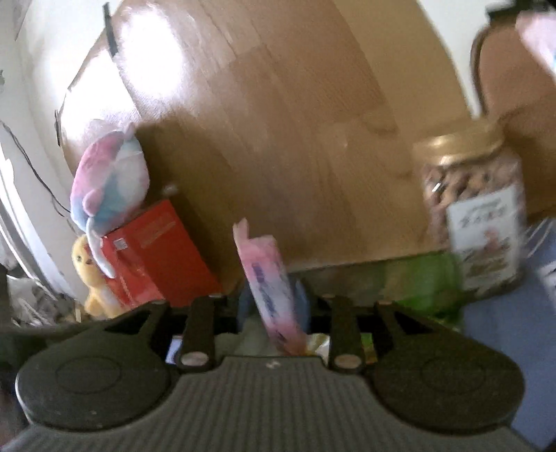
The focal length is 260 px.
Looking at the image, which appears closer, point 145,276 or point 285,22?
point 285,22

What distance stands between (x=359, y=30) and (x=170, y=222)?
1.145 feet

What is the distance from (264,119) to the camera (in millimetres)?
289

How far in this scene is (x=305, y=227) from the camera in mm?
346

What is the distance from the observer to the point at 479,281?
0.564 feet

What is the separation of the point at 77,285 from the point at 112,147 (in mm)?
521

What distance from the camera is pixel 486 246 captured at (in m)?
0.158

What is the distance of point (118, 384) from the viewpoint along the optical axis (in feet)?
0.130

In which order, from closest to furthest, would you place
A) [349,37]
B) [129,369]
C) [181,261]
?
[129,369], [349,37], [181,261]

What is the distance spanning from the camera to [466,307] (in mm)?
178

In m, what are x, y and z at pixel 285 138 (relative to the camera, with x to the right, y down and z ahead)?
(0.017, -0.098, 0.292)

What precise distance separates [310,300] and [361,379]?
0.056 m

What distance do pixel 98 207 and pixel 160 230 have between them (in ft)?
0.313

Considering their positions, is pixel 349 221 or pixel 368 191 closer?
pixel 368 191

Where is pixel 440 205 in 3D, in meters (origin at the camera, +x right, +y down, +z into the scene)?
(0.140, -0.014, 0.179)

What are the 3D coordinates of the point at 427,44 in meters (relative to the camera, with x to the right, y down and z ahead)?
(0.159, -0.180, 0.180)

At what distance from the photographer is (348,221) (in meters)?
0.319

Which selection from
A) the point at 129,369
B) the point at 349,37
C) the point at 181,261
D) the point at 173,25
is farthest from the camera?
the point at 181,261

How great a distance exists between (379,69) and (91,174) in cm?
37.0

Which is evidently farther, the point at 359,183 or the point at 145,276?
the point at 145,276

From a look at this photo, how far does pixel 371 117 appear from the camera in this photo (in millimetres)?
244

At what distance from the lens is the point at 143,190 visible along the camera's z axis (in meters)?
0.339

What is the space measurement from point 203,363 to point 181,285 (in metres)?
0.326
